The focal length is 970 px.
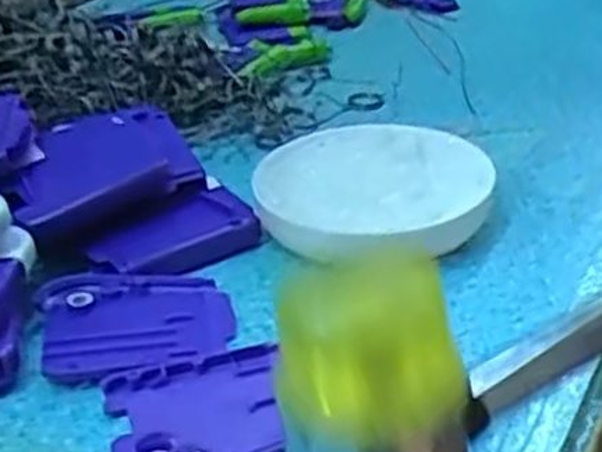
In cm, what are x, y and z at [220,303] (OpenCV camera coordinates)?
(-2.7, 2.7, 34.1)

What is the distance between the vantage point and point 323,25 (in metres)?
0.602

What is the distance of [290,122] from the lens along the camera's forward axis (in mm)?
469

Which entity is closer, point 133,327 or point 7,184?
point 133,327

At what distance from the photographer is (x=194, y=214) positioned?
1.231 ft

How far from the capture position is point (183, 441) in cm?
27.4

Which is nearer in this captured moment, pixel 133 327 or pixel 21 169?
pixel 133 327

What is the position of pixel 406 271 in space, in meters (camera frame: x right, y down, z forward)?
(0.019, 0.008, 0.174)

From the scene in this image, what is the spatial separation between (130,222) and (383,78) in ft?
0.636

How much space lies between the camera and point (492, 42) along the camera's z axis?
1.827 ft

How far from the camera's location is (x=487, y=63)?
524 millimetres

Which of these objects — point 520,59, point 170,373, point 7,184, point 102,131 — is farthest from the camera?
point 520,59

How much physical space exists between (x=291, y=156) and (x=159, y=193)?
5.6cm

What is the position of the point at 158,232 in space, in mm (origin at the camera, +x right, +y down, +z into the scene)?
(-51, 3, 364)

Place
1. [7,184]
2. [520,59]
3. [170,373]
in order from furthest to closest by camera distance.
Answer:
[520,59] → [7,184] → [170,373]

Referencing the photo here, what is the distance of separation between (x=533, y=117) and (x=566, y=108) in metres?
0.023

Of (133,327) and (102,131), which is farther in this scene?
(102,131)

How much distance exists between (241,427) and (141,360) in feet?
0.156

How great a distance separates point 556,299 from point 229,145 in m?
0.187

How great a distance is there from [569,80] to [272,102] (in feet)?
0.514

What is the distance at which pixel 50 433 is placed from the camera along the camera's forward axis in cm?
29.2

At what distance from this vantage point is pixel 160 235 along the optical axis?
1.190 feet

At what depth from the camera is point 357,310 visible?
6.70 inches
